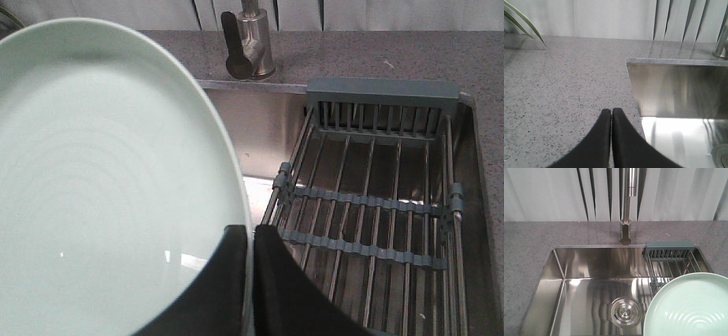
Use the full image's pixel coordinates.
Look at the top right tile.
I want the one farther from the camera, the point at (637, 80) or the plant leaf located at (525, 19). point at (637, 80)
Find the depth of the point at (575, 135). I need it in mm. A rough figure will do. 227
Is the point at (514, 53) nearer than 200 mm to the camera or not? No
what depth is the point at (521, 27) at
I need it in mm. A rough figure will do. 591
